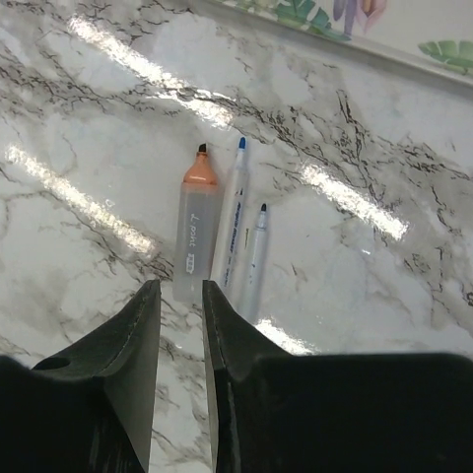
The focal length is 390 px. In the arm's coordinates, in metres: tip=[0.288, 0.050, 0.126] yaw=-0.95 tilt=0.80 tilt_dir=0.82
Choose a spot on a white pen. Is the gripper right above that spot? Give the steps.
White pen: at (228, 236)
Spot straight below the gripper: (218, 254)
Offset right in the image ~ 0.006 m
Offset up in the image ~ 0.012 m
Image right, in the arm's axes = (cos(yaw), sin(yaw)) = (cos(-0.95), sin(-0.95)) = (0.582, -0.813)
Image up, in the arm's axes = (-sin(yaw), cos(yaw)) = (0.813, 0.582)
Move = offset right * image right + offset up * image up = 0.006 * (0.582, -0.813) + 0.012 * (0.813, 0.582) = (0.013, 0.002) m
New position = tip + move = (0.288, 0.050) + (0.013, 0.002) = (0.301, 0.052) m
Distance to move = sqrt(0.013**2 + 0.002**2) = 0.013 m
Lined up (within 0.02 m)? 0.013 < 0.02, so yes
